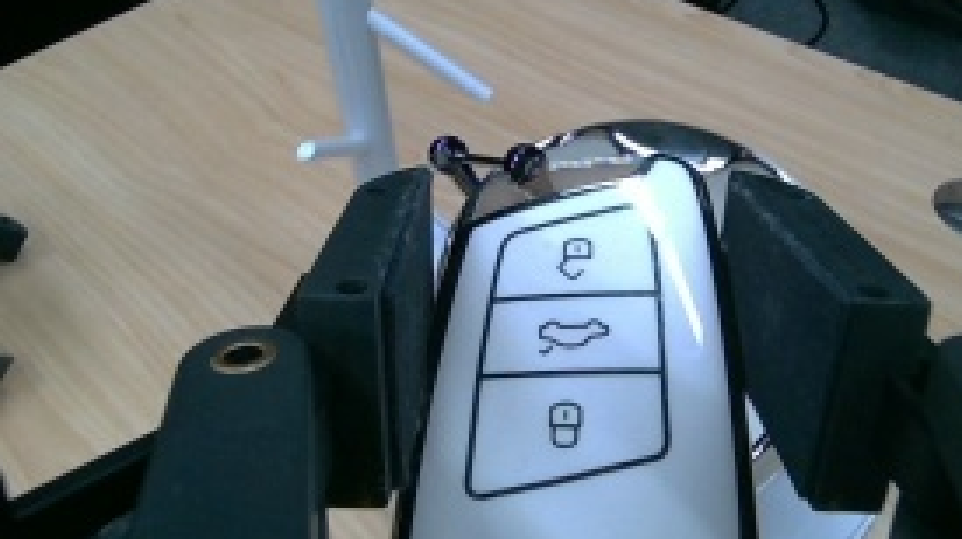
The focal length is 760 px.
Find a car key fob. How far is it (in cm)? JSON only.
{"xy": [575, 502], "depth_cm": 8.3}
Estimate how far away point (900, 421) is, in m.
0.07
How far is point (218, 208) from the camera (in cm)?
40.7
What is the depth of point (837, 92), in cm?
46.0
